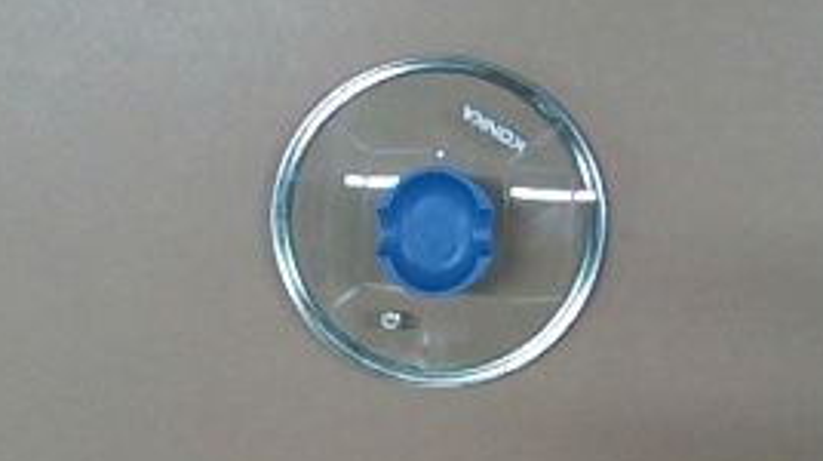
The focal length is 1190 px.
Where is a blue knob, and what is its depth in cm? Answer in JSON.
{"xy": [434, 213], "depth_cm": 56.5}
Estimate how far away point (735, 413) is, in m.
0.631
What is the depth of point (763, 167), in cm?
61.2
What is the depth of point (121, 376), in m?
0.641
